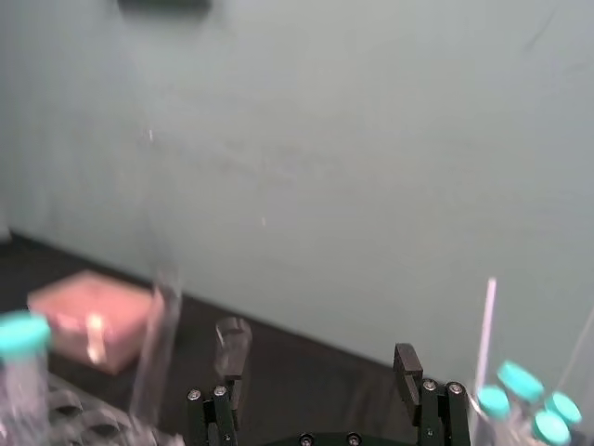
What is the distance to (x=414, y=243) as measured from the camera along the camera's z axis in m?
0.726

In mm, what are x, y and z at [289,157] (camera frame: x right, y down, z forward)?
(-24, -151, 775)

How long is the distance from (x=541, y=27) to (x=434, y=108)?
0.193 meters

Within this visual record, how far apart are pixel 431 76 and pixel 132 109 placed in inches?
26.83

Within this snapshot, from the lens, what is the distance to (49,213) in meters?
1.068

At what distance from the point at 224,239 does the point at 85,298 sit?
0.460 meters

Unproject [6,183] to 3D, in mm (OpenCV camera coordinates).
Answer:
(-895, -138, 1099)

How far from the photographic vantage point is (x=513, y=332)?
69.8cm

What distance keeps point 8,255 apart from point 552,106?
93.9 cm

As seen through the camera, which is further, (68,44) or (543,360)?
(68,44)

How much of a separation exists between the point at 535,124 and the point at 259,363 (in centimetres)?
58.6

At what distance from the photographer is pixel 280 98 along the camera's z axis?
751 millimetres

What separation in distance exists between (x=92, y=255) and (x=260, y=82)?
2.327ft

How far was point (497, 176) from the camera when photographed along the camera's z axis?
0.648m

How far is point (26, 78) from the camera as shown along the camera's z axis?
97.0 centimetres

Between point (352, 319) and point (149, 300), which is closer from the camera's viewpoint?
point (149, 300)

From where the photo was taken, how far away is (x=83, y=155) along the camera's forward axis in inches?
38.06

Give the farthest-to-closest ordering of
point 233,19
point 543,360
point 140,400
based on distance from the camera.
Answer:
point 233,19
point 543,360
point 140,400

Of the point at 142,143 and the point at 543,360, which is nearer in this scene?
the point at 543,360

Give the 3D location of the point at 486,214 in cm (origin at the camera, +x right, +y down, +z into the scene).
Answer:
(34.2, -2.7, 66.9)

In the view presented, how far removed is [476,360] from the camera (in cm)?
73.1

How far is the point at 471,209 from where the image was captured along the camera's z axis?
0.676 meters

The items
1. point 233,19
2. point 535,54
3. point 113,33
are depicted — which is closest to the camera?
point 535,54
